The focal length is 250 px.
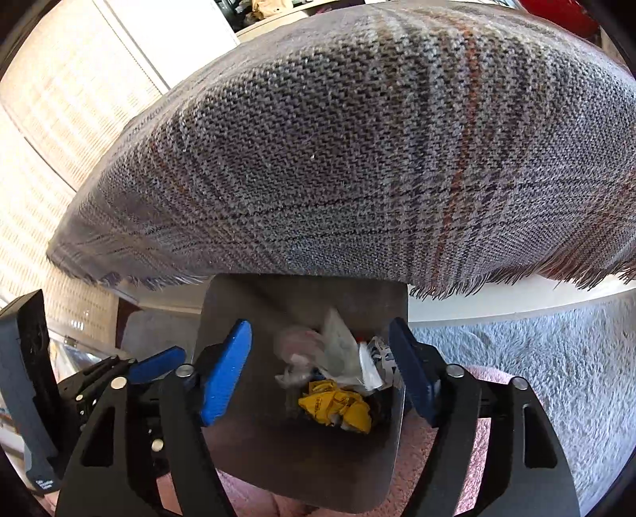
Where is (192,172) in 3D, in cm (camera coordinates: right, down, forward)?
(-5.4, -3.9, 9.1)

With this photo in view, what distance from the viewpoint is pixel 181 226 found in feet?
0.437

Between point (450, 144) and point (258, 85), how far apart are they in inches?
2.56

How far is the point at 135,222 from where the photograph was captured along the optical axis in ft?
0.437

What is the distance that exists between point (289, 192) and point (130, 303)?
816 mm

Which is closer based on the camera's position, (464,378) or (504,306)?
(464,378)

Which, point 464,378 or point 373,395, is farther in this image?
point 373,395

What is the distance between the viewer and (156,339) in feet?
1.757

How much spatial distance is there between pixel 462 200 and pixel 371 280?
0.106m

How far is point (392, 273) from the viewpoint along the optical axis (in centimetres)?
14.9

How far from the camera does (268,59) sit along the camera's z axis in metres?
0.062

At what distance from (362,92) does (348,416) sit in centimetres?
31.9

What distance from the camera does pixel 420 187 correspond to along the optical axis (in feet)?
0.285

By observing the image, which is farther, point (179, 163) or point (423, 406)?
point (179, 163)

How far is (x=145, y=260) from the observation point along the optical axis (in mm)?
197

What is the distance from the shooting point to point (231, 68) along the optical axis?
0.281 feet

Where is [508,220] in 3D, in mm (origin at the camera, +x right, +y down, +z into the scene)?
(93, -20, 91)

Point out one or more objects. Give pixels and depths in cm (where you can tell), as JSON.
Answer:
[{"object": "crumpled yellow wrapper", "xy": [338, 406], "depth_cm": 27.5}, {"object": "grey rug", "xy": [557, 358]}, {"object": "white wrapper", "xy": [338, 350]}]
